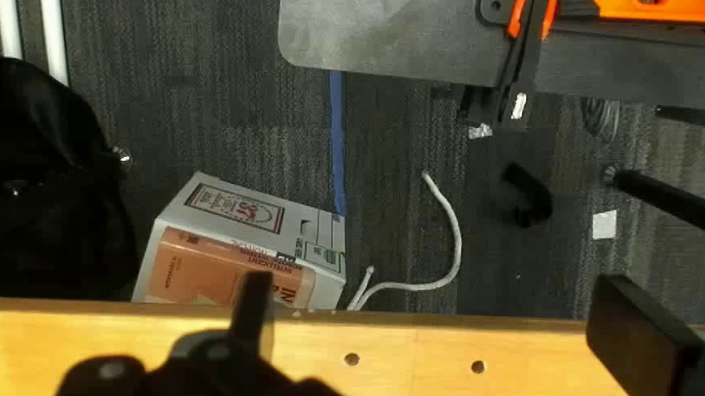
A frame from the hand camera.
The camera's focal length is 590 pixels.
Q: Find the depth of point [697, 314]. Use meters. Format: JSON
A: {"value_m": 1.389}
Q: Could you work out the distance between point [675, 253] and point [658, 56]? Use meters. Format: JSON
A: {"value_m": 1.026}
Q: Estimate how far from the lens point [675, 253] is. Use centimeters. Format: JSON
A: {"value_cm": 133.9}
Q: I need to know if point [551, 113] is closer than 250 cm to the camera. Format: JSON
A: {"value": true}
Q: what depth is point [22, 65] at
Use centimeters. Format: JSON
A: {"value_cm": 113.0}
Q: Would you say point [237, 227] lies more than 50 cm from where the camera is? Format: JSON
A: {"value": true}
